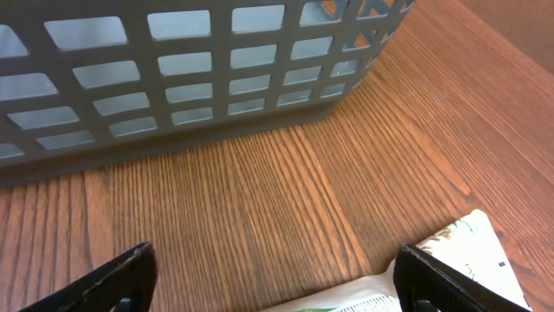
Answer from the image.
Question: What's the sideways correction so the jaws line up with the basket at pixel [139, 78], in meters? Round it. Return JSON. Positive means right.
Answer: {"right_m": -0.07}

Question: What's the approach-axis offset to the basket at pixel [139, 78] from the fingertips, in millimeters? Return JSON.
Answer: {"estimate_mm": 74}

